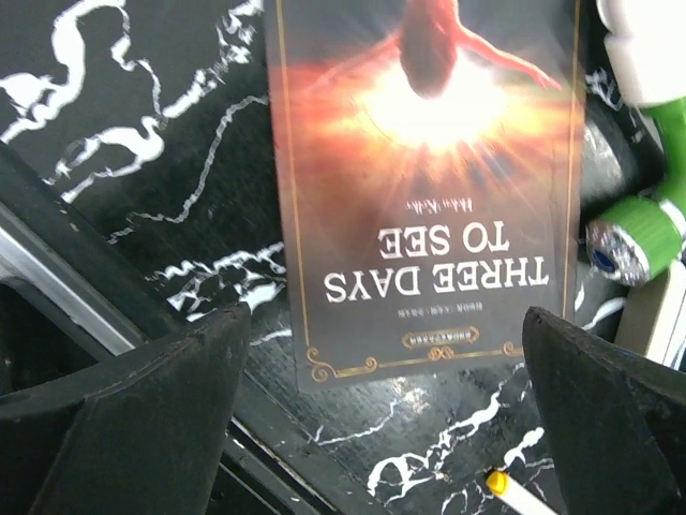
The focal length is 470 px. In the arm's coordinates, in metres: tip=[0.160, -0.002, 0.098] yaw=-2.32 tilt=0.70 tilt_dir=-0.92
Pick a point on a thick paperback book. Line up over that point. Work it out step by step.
Thick paperback book: at (427, 88)
Going straight down, the gripper lands at: (365, 271)
Error right in the image ≈ 0.028 m
Error up in the image ≈ 0.082 m
Image right, in the arm's axes = (cos(yaw), sin(yaw)) = (cos(-2.32), sin(-2.32)) = (-0.681, -0.732)
Image up, in the arm's axes = (-sin(yaw), cos(yaw)) = (0.732, -0.681)
Move = error right × image right + error up × image up = 0.028 × (-0.681, -0.732) + 0.082 × (0.732, -0.681) = (0.041, -0.076) m
Goal = tip + move = (0.160, -0.002) + (0.041, -0.076) = (0.201, -0.078) m
Distance to move = √(0.041² + (-0.076)²) = 0.086 m
Lined up to begin with (within 0.02 m)? 0.086 ≥ 0.02, so no
